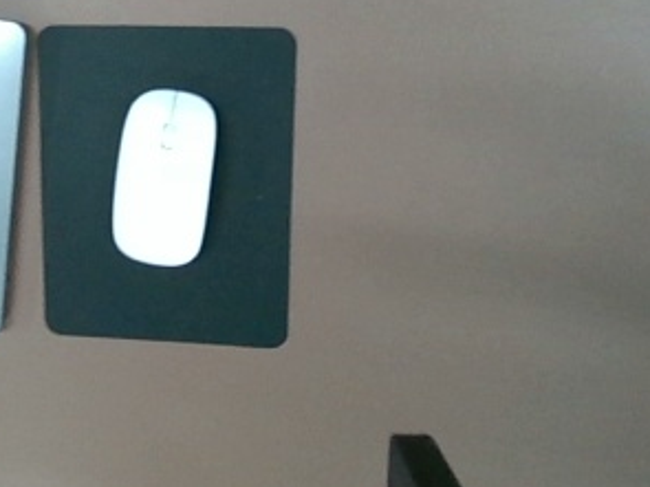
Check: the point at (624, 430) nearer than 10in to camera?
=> no
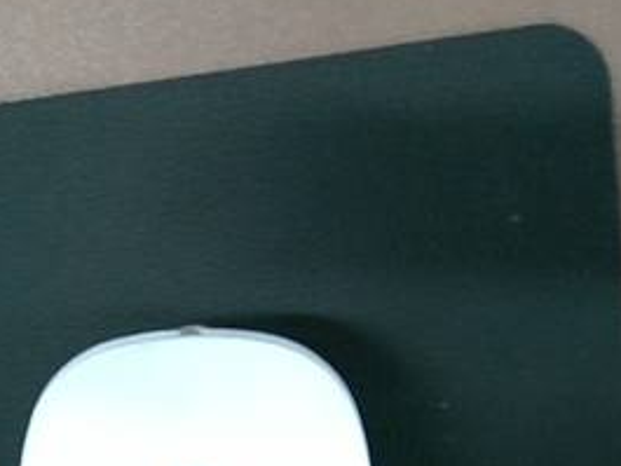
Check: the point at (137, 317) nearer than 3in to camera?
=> no
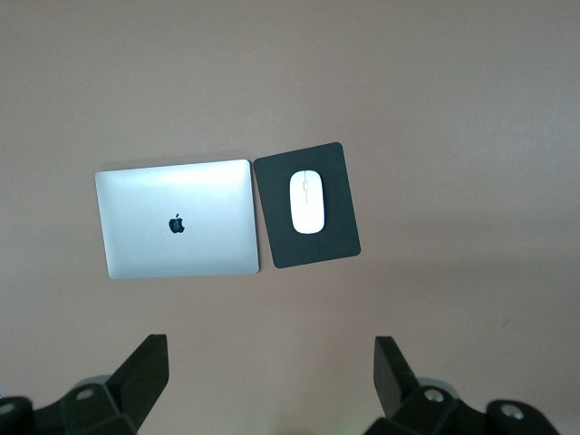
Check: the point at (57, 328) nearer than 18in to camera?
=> no
